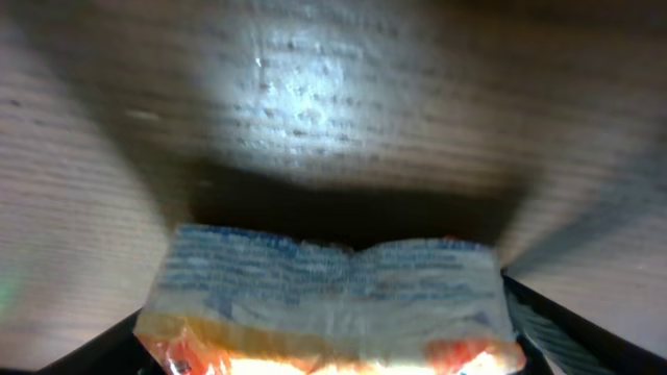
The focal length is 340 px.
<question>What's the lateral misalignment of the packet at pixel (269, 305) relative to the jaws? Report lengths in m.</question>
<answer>left by 0.011</answer>
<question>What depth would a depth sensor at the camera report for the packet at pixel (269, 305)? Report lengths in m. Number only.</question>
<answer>0.064</answer>
